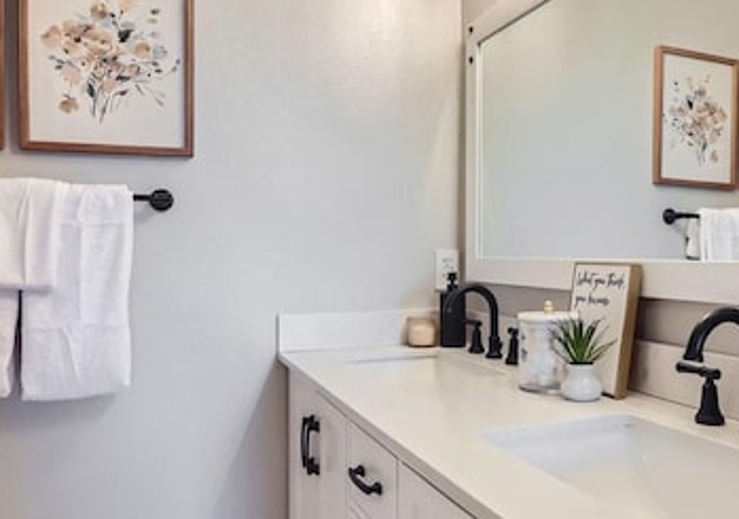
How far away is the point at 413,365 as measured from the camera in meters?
1.66

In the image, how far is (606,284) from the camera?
1.30 metres

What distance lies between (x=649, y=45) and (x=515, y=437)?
818 mm

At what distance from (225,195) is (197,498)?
775 millimetres

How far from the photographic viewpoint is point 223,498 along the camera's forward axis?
5.87 ft

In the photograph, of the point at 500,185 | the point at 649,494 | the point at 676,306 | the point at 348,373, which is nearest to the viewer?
the point at 649,494

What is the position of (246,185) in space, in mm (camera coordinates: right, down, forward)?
(-307, -191, 1793)

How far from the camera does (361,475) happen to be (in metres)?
1.17

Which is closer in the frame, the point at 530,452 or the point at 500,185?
the point at 530,452

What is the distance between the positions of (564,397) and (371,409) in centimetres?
36

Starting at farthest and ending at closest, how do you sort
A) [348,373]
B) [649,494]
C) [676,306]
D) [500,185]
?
[500,185]
[348,373]
[676,306]
[649,494]

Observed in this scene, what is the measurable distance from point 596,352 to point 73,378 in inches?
44.5

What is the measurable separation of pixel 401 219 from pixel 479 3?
658 millimetres

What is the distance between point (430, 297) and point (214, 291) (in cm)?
60

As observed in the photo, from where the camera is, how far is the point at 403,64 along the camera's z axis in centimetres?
194

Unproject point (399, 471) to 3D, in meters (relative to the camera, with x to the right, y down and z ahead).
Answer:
(0.05, 0.32, 1.01)

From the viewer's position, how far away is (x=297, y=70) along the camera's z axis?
184 centimetres

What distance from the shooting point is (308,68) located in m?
1.85

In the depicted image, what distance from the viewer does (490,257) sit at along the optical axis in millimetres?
1836

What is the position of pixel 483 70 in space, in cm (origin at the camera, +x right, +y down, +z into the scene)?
(33, -54, 190)

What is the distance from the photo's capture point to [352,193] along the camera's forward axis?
73.9 inches

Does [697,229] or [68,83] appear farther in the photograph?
[68,83]

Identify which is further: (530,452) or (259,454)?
(259,454)
